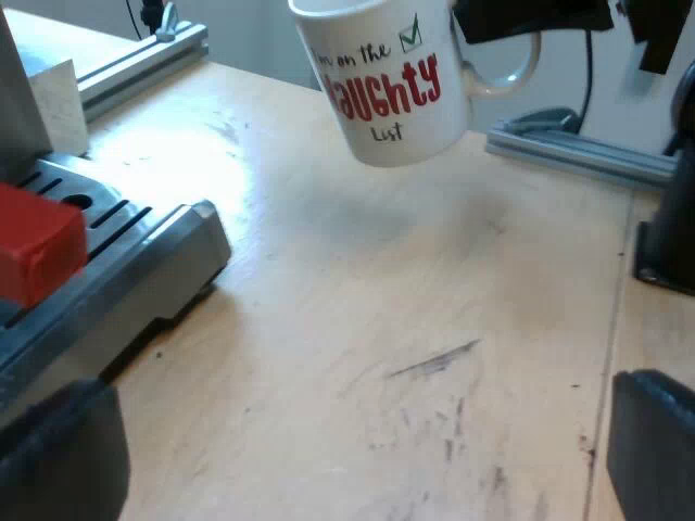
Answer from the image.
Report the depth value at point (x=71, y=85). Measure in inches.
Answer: about 19.9 inches
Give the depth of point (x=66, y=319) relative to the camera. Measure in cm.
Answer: about 31.4 centimetres
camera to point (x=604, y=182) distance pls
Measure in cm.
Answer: about 57.0 centimetres
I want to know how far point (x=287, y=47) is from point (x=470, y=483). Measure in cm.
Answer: about 122.6 centimetres
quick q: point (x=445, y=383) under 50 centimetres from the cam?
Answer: yes
